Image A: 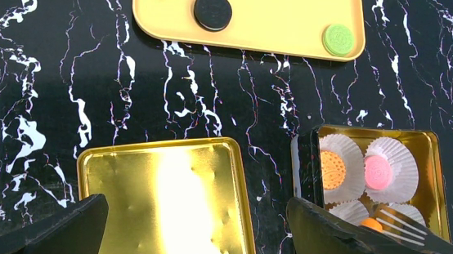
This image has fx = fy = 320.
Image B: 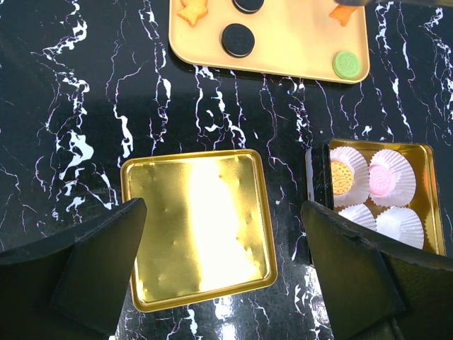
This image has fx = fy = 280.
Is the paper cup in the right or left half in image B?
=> right
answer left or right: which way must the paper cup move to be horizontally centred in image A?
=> left
